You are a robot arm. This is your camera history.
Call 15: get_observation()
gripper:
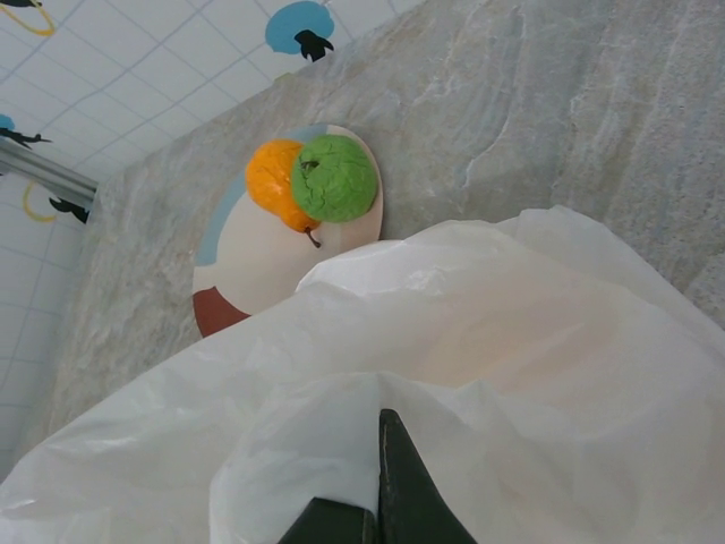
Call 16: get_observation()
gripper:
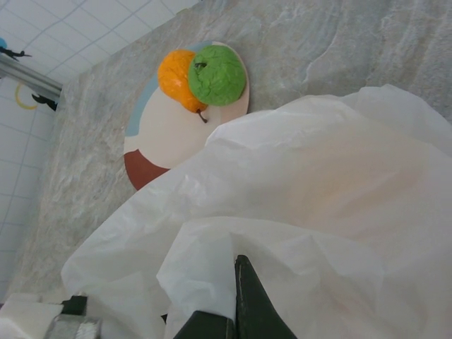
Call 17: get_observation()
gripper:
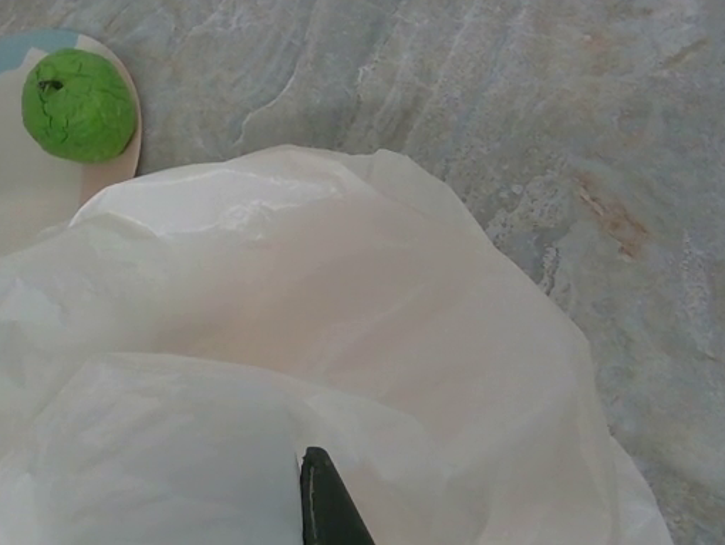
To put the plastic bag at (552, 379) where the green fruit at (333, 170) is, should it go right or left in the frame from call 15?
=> Left.
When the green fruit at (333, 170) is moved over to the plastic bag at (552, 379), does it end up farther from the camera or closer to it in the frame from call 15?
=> Closer.
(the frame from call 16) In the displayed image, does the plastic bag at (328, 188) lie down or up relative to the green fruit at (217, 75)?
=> Down.
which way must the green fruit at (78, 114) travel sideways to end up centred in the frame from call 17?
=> Right.
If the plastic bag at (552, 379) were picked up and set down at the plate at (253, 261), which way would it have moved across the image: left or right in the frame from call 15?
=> Left.
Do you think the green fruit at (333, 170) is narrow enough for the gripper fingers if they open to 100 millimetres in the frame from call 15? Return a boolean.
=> True
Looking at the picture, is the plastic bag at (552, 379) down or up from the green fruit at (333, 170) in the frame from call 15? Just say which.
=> Down.
